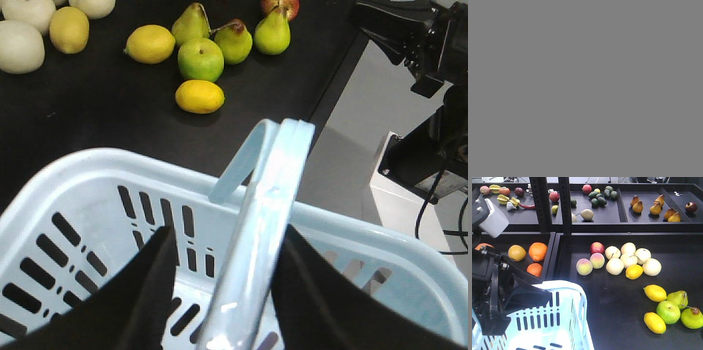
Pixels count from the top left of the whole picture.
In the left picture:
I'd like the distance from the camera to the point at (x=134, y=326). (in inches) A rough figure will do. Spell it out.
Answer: Three inches.
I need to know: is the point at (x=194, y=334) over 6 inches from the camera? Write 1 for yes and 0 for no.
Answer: 1
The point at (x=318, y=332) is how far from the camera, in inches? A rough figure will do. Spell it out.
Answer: Three inches.
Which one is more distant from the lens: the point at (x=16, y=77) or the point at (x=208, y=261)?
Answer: The point at (x=16, y=77).
